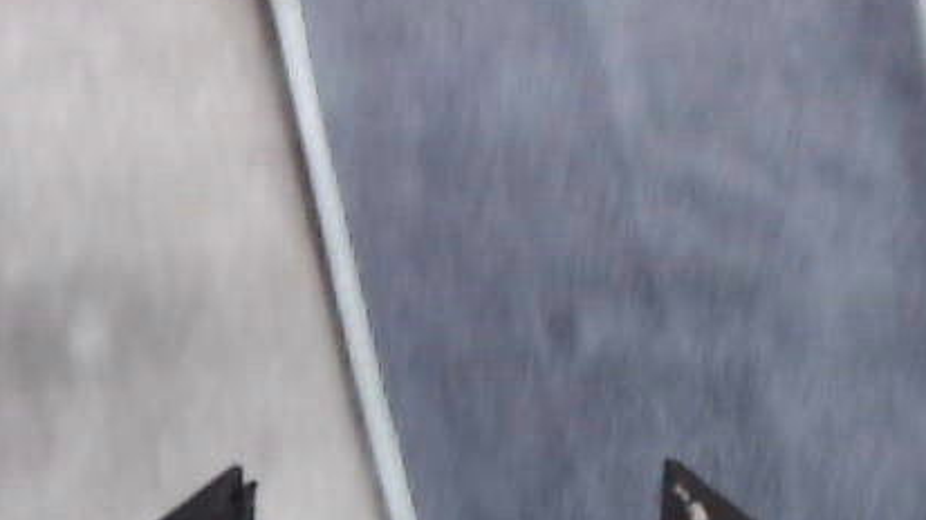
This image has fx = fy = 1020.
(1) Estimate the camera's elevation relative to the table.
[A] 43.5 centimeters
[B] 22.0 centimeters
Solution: [B]
